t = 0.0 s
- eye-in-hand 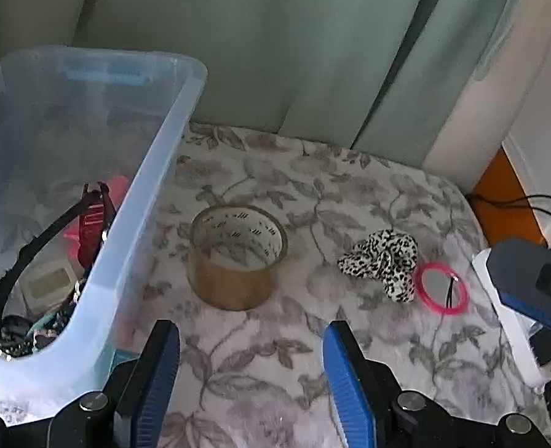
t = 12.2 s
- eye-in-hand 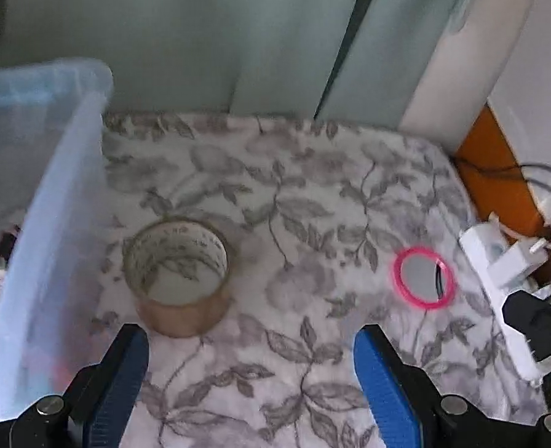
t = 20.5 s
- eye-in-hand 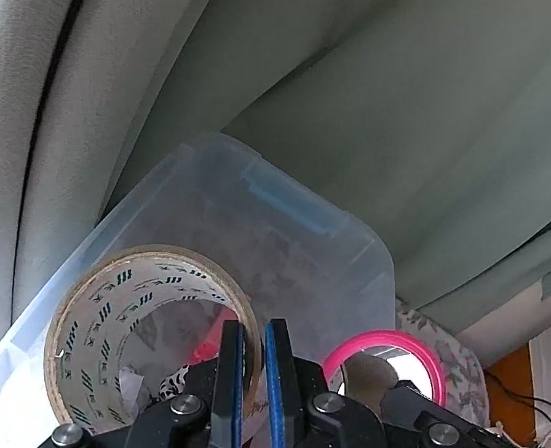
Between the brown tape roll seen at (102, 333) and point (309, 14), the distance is 31.8 cm.
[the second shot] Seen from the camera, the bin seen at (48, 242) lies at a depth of 15.3 cm.
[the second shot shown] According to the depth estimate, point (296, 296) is 33.2 cm from the camera.
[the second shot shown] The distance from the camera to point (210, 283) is 32.7 cm.
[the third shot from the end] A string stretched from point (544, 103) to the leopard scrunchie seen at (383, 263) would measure 32.6 cm.
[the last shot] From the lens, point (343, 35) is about 33.9 cm away.
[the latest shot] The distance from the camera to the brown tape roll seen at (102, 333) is 15.0 cm.
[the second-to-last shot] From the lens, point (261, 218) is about 38.2 cm away.
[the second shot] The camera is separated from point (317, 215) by 39.5 cm.
